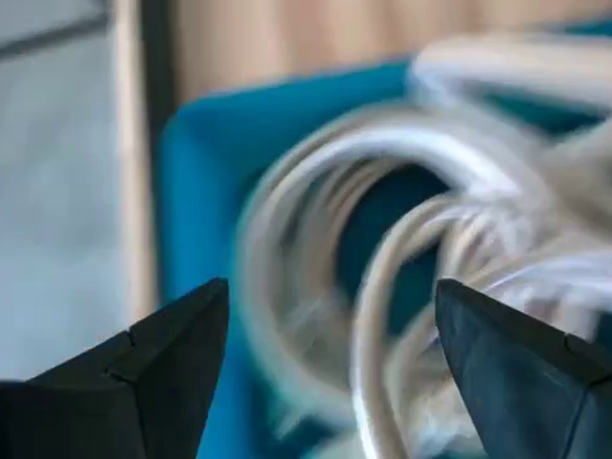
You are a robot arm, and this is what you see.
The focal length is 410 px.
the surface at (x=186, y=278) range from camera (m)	0.178
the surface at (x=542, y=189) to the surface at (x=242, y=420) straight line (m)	0.159
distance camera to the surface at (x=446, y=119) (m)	0.165
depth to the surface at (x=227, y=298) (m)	0.106
